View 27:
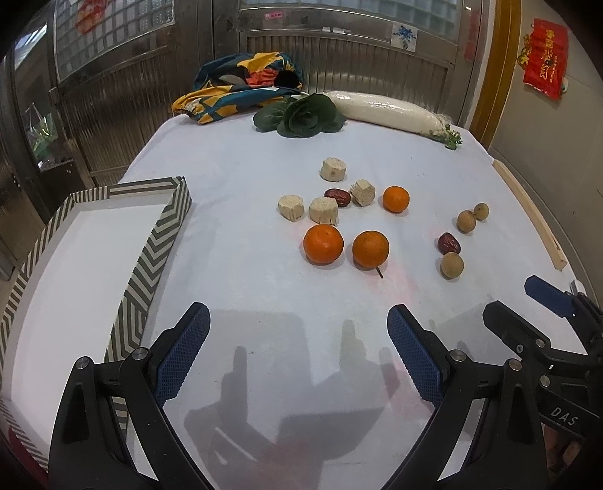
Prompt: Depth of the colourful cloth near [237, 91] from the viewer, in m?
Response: About 0.42 metres.

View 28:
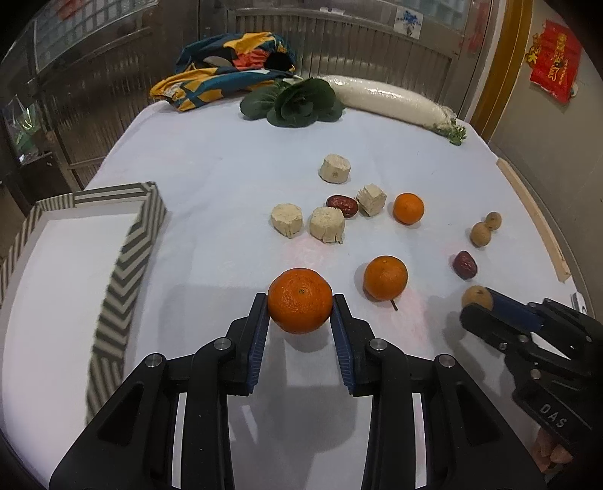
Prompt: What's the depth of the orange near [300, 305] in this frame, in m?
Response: About 0.10 metres.

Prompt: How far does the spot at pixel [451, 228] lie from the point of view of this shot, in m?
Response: About 0.22 metres.

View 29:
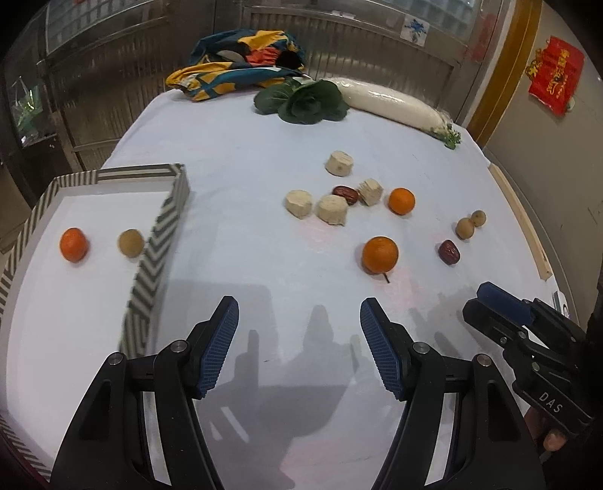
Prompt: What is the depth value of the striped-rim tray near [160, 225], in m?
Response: About 0.16 metres.

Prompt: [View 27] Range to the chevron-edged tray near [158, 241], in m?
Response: About 0.18 metres.

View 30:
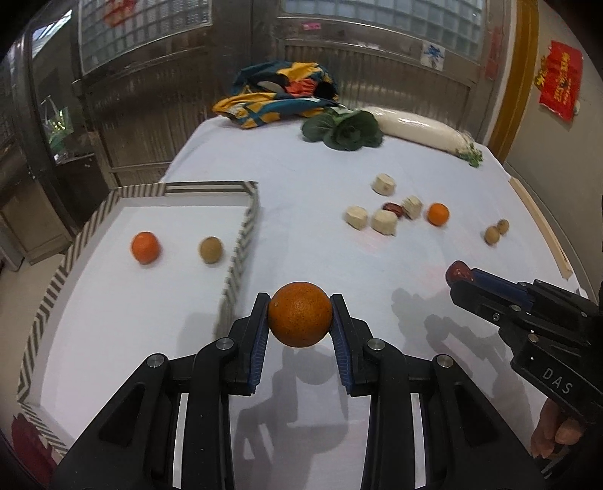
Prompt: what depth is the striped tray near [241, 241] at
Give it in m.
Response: About 0.20 metres.

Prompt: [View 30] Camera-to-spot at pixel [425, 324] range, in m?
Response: About 0.19 metres.

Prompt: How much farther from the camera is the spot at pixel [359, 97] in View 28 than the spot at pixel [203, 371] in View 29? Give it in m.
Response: 0.30 metres.

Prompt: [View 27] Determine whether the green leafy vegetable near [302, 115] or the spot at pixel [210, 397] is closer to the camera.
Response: The spot at pixel [210, 397].

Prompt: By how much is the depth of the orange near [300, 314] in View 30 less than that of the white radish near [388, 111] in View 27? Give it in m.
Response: 0.31 metres.

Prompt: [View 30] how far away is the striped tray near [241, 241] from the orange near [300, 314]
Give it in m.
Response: About 0.12 metres.

